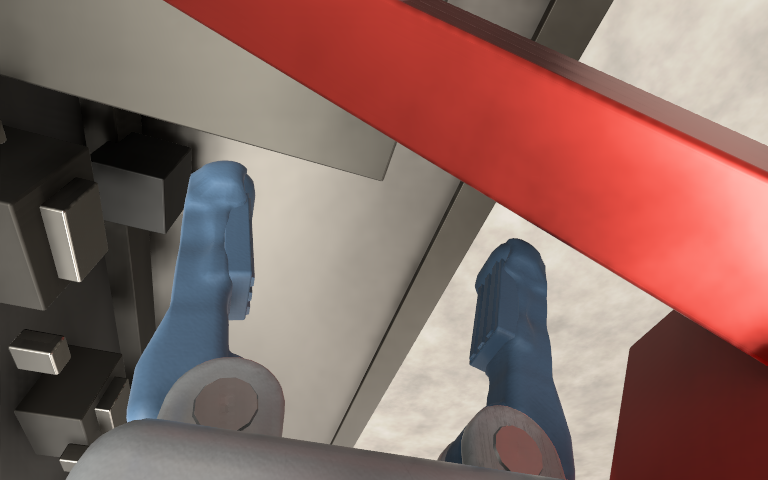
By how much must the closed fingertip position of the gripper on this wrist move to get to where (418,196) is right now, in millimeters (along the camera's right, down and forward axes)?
(45, -50, 364)

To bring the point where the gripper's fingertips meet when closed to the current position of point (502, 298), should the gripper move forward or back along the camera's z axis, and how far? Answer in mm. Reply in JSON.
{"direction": "back", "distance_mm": 20}

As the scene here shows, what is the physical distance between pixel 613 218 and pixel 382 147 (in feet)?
0.52

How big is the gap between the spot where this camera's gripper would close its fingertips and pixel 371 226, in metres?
0.39

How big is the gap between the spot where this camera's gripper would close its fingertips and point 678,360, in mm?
111

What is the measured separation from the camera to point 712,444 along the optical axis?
0.09 m

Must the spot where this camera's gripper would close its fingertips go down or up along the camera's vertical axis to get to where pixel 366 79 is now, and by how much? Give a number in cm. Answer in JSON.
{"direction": "up", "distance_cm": 4.3}

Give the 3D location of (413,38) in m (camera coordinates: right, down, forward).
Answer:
(0.008, -0.052, 0.102)

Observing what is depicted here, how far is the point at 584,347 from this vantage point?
196.3cm

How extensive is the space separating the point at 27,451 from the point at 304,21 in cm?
55.5

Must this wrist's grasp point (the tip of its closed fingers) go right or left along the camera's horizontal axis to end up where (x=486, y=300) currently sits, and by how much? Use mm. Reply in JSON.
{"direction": "right", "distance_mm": 32}

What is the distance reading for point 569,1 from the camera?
0.35 metres

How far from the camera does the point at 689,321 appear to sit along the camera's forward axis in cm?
14.3

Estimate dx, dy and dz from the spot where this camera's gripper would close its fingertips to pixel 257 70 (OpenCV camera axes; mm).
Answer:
(-63, -85, 83)

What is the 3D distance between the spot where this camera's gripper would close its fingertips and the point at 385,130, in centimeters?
3.0

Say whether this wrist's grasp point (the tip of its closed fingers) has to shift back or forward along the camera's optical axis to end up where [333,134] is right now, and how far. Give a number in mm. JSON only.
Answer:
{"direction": "forward", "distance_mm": 104}

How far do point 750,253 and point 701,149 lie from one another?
0.02 m

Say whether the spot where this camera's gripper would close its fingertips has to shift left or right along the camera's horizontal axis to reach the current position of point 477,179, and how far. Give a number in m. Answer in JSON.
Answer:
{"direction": "right", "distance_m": 0.028}

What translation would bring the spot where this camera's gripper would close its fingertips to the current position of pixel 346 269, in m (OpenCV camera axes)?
(-0.051, 0.045, 0.440)

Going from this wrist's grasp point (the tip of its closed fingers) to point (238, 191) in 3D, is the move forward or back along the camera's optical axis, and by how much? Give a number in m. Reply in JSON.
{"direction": "back", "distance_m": 0.024}
